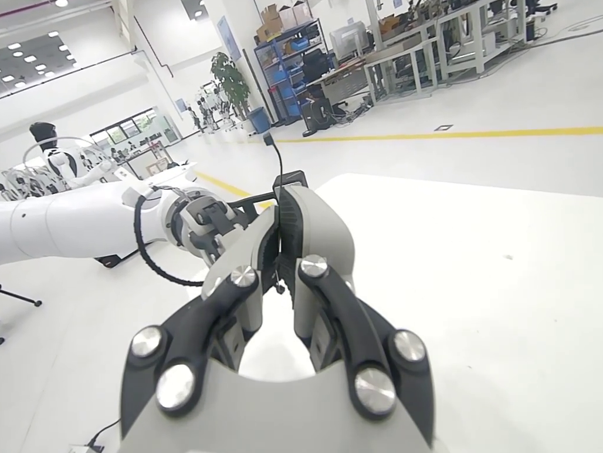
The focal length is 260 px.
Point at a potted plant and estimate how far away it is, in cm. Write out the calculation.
Position in the image: (227, 77)
Edges: (214, 56), (249, 110)
Apparent size = sqrt((249 - 214)^2 + (110 - 56)^2) = 64 px
True size: about 125.4 cm
Depth = focal length * true size / apparent size = 260 * 125.4 / 64 = 509.4 cm
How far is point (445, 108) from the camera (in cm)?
278.0
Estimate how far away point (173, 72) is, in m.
6.287
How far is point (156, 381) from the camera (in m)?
0.064
